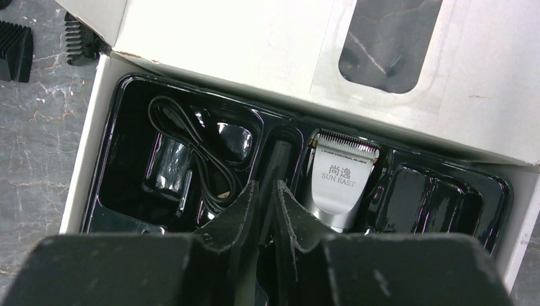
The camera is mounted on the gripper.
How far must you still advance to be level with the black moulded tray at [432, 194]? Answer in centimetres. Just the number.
0.5

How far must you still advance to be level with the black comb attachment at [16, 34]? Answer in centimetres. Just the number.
16.2

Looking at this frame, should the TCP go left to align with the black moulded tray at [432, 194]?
No

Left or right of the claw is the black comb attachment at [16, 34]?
left

